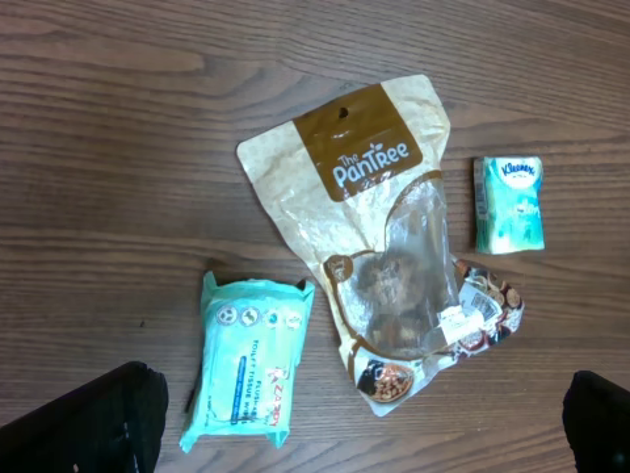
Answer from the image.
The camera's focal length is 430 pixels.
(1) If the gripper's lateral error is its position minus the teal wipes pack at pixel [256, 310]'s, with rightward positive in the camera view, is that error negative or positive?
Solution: positive
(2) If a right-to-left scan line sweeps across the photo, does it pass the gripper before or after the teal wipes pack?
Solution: before
